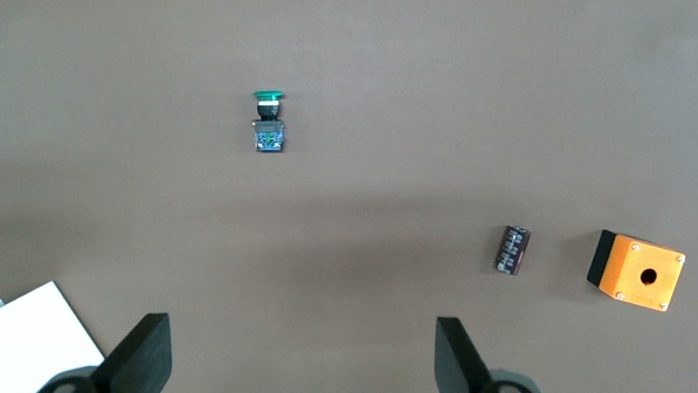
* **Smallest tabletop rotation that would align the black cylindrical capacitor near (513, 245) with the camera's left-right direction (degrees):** 71°
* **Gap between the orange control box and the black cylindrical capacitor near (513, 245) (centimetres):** 10.0 cm
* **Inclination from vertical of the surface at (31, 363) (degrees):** 11°
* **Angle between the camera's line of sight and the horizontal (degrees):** 80°
